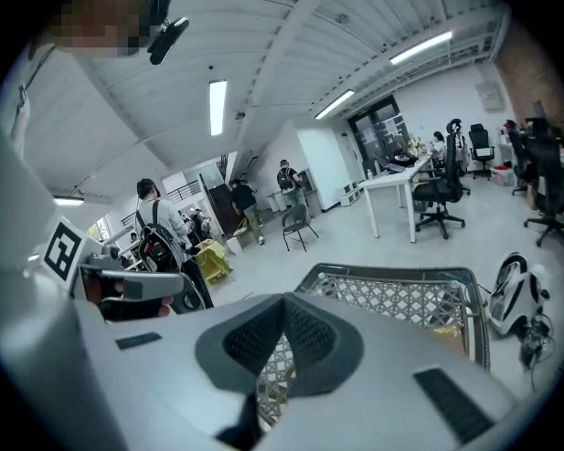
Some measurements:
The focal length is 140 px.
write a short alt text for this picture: a fisheye view from a gripper in a bright white workspace with desks, office chairs and a few people in the background.
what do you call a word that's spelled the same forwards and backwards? it's called a palindrome, like "level".
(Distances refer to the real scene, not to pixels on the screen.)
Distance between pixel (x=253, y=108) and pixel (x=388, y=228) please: 304 cm
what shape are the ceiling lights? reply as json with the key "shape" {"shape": "long rectangle"}
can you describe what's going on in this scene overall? it's a wide fisheye view of an indoor workspace with a pale floor and a white ceiling, with a grey gripper filling the front. some people are standing around on the left and in the middle, and there's a white table with black office chairs on the right. a dark-rimmed thing with a lattice pattern sits just past the gripper.
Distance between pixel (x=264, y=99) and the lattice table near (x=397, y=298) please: 335 cm
